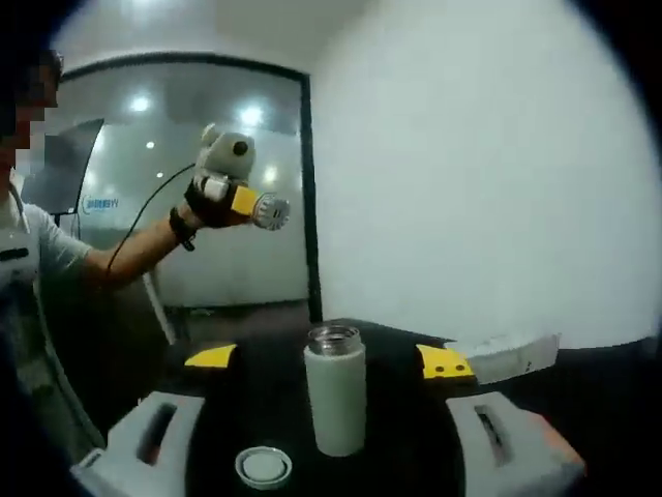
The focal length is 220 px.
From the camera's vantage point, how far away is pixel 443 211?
541 millimetres

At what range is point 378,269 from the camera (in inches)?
29.75

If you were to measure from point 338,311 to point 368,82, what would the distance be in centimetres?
103.9

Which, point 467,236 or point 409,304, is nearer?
point 467,236

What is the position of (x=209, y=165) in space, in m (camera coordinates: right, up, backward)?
(-0.158, 0.109, -0.243)

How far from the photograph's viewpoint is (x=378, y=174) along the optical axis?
2.444 feet

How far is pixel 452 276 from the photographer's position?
0.518m

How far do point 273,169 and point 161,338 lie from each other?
975 mm

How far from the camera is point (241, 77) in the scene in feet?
3.114

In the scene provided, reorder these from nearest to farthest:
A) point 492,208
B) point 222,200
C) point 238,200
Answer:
1. point 238,200
2. point 222,200
3. point 492,208

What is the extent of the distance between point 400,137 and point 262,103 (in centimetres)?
86.5

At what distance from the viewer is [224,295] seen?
34.19 inches

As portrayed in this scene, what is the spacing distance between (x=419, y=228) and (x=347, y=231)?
0.346m

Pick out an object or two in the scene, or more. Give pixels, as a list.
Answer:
- round white lid (262, 467)
- black table (403, 444)
- white box (507, 354)

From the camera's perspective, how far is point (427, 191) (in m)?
0.580

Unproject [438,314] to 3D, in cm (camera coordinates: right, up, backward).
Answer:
(31.2, -19.2, -55.0)

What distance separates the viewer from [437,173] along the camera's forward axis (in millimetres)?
551

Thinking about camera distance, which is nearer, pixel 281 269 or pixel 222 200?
pixel 222 200
